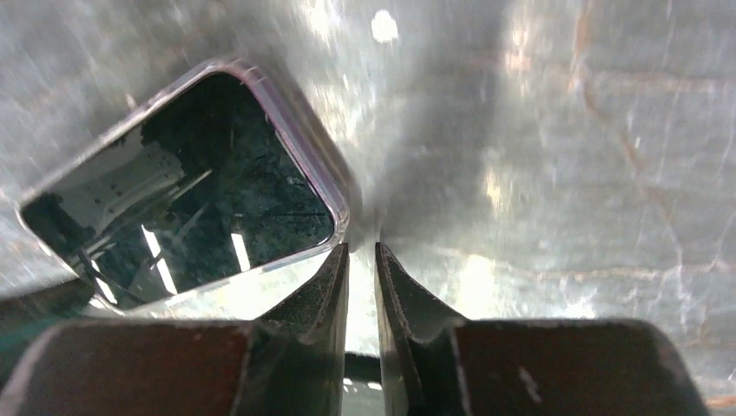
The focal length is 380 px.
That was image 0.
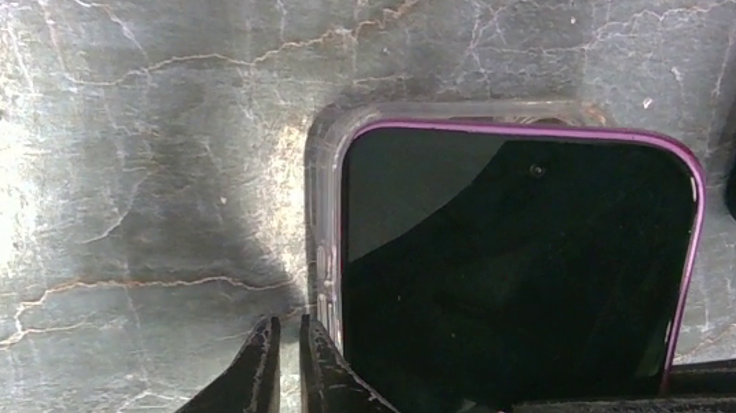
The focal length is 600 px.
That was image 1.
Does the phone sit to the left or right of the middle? right
